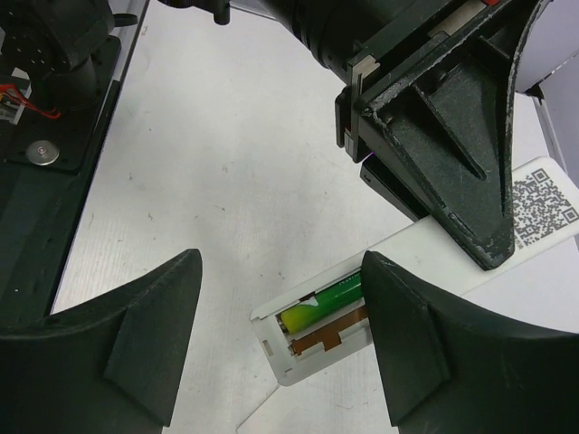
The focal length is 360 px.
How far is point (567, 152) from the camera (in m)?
0.65
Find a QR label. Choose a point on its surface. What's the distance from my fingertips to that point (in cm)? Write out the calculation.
Where the fingertips would meet: at (280, 260), depth ≈ 14.9 cm
QR label: at (544, 212), depth ≈ 14.4 cm
Ahead = object depth - fingertip depth = 14.4 - 14.9 = -0.5 cm
Right of the fingertips ≈ 10.8 cm
Down from the fingertips ≈ -2.0 cm
Distance = sqrt(ahead^2 + right^2 + down^2) = sqrt((-0.5)^2 + 10.8^2 + (-2.0)^2) = 11.0 cm
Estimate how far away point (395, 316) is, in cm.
10.7
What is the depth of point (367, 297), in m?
0.14
